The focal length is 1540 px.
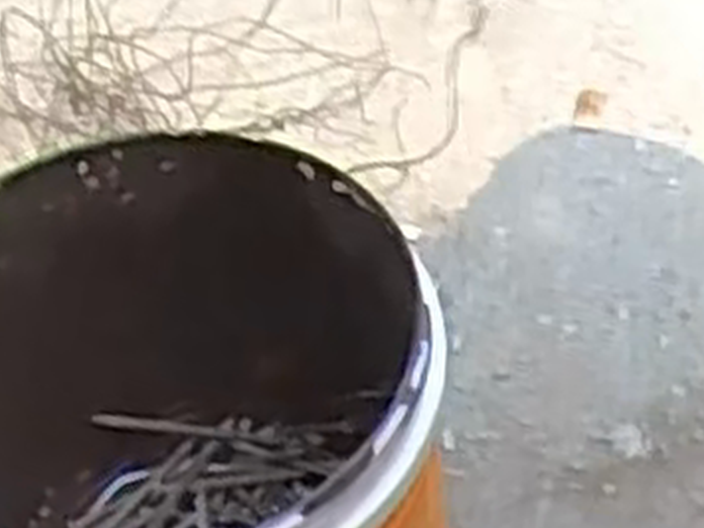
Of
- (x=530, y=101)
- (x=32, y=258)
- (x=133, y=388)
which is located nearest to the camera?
(x=32, y=258)

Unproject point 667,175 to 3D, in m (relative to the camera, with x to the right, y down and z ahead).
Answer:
(0.134, -0.038, 0.646)

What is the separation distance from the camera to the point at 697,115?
0.67 m

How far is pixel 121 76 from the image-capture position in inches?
24.22

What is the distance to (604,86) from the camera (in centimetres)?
68.0

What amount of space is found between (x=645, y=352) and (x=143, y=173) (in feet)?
0.72

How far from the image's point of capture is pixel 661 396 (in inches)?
22.54

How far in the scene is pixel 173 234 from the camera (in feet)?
1.60

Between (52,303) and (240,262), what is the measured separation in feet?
0.20

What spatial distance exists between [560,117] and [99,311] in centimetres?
25.6

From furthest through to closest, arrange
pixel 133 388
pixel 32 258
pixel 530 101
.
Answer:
pixel 530 101 > pixel 133 388 > pixel 32 258

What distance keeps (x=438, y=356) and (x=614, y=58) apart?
33.6 cm

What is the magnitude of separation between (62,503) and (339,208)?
168 millimetres

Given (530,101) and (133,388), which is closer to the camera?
(133,388)

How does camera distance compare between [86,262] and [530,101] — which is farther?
[530,101]

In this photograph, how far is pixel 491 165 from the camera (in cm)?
66.2

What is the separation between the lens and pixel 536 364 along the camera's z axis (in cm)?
58.8

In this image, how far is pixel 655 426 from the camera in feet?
1.85

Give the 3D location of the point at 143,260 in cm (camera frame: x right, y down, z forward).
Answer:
(-6.5, -0.1, 49.3)

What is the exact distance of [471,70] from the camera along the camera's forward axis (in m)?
0.69

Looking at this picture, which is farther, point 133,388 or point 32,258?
point 133,388

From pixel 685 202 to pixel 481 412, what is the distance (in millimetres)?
135

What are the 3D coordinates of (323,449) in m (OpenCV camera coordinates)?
(-0.010, 0.066, 0.549)
